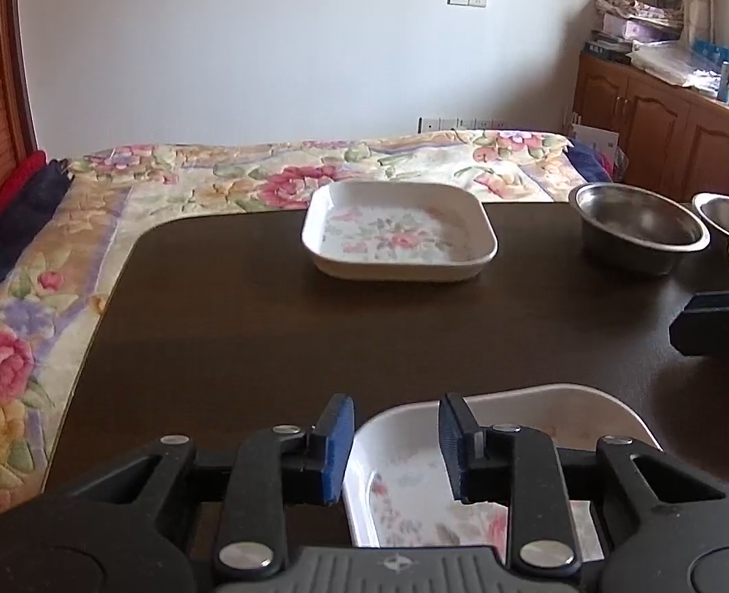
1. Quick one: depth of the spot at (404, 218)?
About 17.8 in.
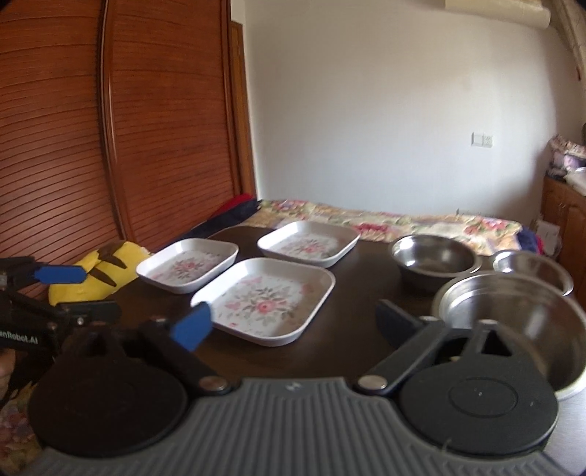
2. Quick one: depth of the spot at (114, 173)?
About 29.7 in.
